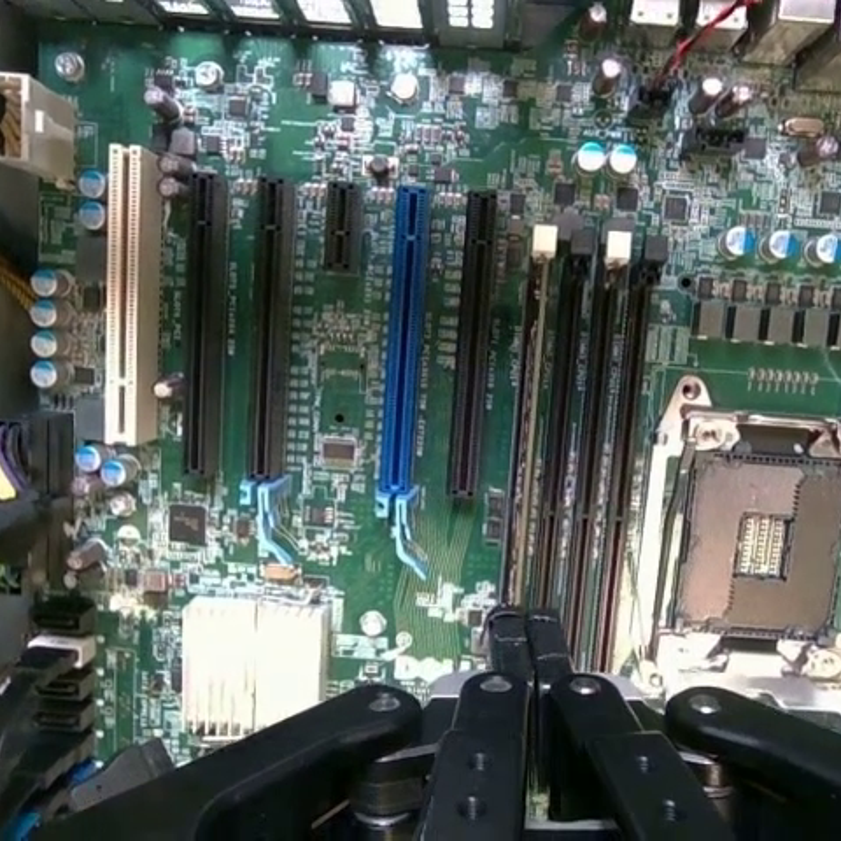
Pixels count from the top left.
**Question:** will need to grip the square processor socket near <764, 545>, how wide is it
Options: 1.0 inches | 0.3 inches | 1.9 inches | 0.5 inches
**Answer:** 1.9 inches

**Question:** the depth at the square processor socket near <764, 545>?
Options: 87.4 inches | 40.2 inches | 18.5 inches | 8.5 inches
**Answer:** 8.5 inches

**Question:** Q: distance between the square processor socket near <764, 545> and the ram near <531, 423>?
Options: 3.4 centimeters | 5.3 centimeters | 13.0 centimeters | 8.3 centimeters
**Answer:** 8.3 centimeters

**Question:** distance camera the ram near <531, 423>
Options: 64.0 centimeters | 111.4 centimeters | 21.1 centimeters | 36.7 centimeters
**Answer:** 21.1 centimeters

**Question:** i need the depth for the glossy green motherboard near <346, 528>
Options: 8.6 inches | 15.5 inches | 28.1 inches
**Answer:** 8.6 inches

